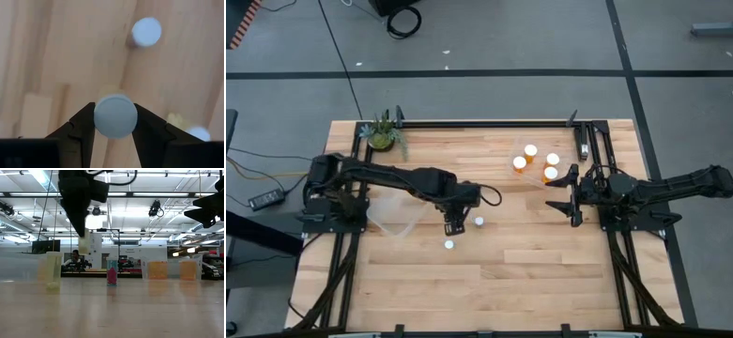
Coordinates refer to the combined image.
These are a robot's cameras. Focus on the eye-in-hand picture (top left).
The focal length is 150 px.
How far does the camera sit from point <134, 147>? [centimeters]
Its depth is about 22.4 cm.

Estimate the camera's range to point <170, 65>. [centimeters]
Somewhere near 21.1 cm.

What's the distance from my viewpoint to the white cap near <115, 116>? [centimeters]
It's roughly 9.0 cm from the lens.

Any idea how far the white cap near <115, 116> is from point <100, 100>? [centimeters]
~1.3 cm

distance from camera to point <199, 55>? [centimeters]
That's 21.1 cm.

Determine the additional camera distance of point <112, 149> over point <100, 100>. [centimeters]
Around 13.2 cm, I think.

